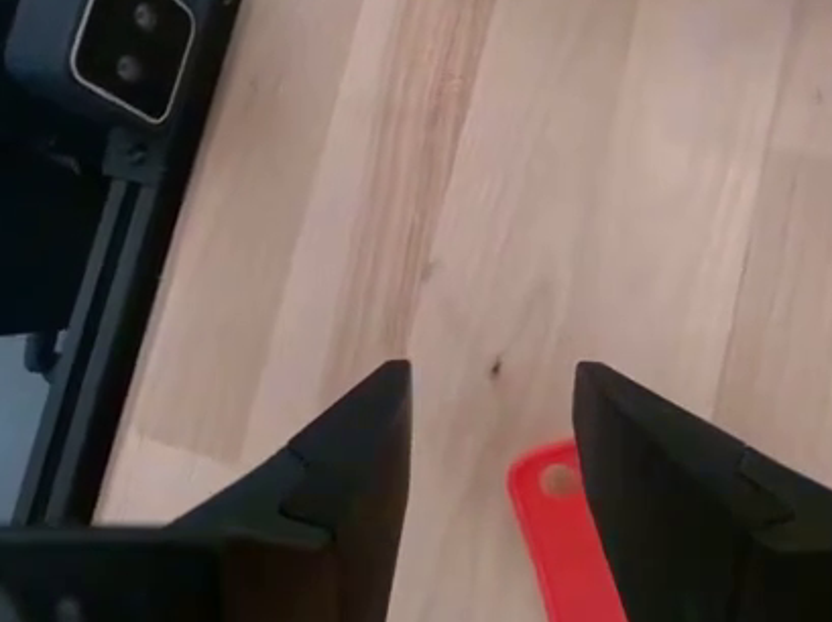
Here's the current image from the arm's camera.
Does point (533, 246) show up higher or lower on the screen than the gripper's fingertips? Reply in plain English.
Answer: Point (533, 246) is higher in the image.
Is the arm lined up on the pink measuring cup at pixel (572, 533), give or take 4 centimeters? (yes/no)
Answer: No
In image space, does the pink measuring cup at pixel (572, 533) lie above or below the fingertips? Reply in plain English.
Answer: In the photo, the pink measuring cup at pixel (572, 533) is below the fingertips.
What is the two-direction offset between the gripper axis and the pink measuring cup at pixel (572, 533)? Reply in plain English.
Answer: You'd move 2.6 centimeters to the right and 7.6 centimeters down.
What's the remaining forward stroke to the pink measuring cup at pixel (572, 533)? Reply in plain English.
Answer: 4.7 centimeters more.
